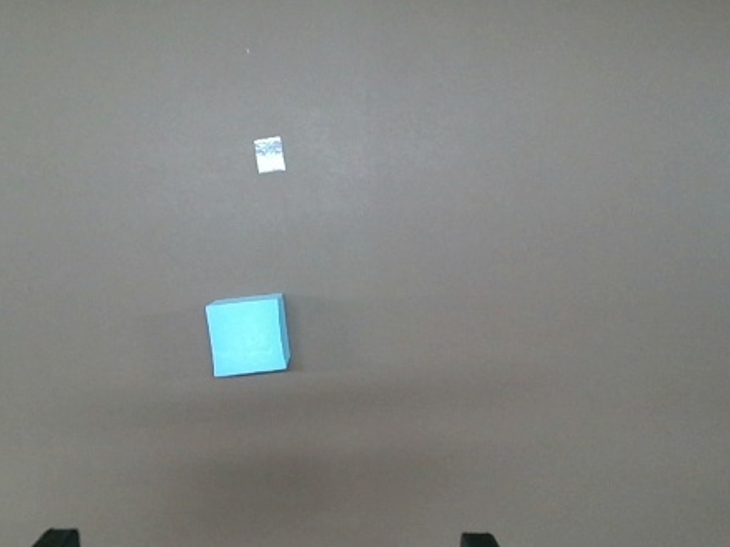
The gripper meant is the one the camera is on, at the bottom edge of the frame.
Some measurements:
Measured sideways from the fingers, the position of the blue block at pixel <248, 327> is 4.6 centimetres to the left.
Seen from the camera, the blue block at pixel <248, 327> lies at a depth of 54.2 centimetres.
